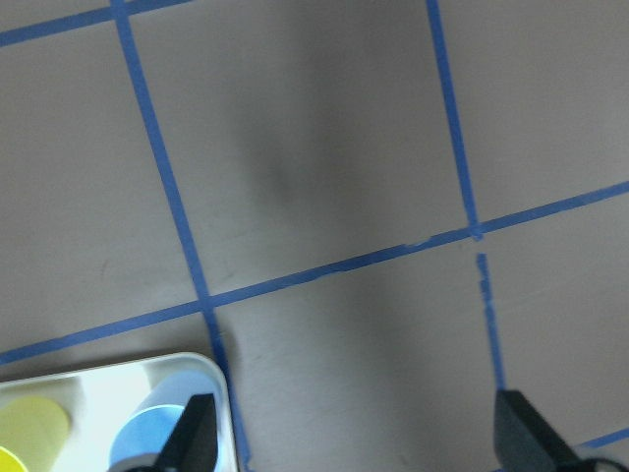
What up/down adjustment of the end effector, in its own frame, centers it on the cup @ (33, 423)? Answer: Move the gripper 10.5 cm down.
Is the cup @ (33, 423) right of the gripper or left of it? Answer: Left, that's it.
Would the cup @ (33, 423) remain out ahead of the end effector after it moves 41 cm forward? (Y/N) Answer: N
